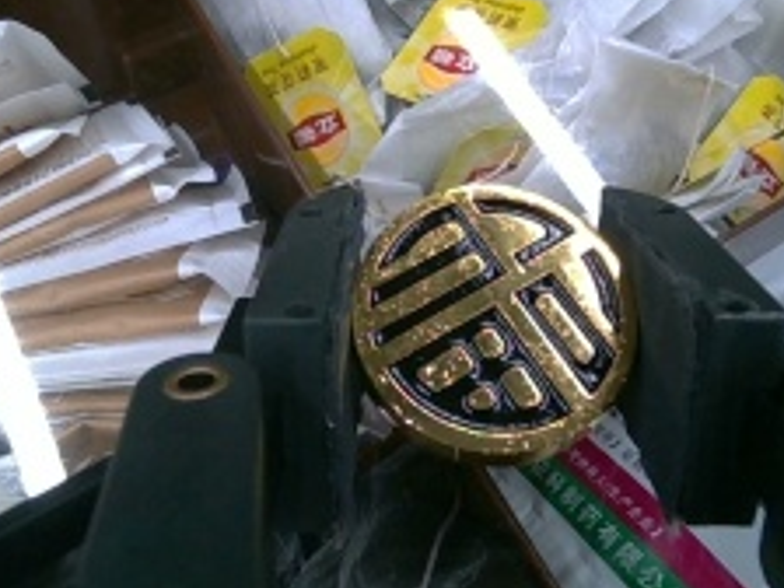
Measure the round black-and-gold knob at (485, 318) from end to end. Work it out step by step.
Physical size ≈ 3.3 cm
Edge pixels: (359, 277), (628, 366)
Size in the image = √((628 - 359)² + (366 - 277)²) = 283 px
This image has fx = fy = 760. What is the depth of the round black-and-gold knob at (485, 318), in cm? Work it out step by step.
Depth = focal length × physical size / size in the image = 760 × 3.3 / 283 = 8.9 cm
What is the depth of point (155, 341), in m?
0.124
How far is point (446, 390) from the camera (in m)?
0.085
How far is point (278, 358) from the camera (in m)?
0.072
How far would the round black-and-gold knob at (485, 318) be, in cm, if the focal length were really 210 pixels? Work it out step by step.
Depth = focal length × physical size / size in the image = 210 × 3.3 / 283 = 2.4 cm
